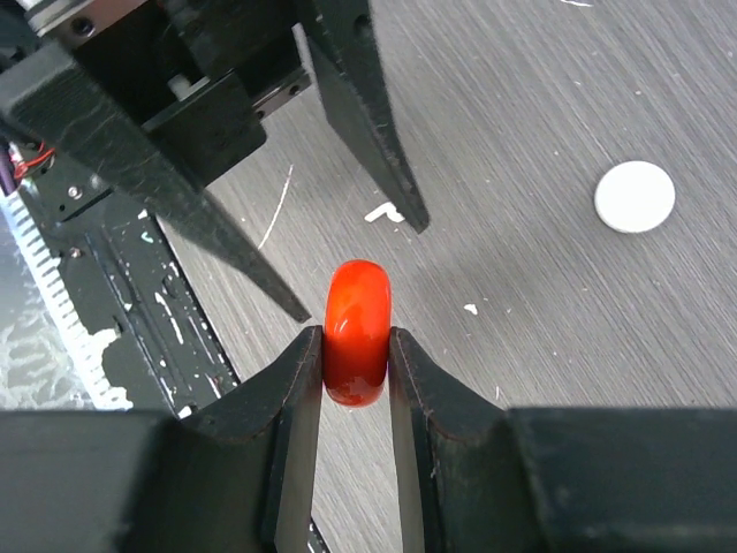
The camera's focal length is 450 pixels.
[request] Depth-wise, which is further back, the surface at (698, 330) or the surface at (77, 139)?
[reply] the surface at (698, 330)
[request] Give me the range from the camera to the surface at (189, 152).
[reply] roughly 18.0 cm
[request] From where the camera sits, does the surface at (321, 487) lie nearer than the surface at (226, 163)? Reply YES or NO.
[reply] NO
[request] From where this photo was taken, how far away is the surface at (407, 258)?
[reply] roughly 35.0 cm
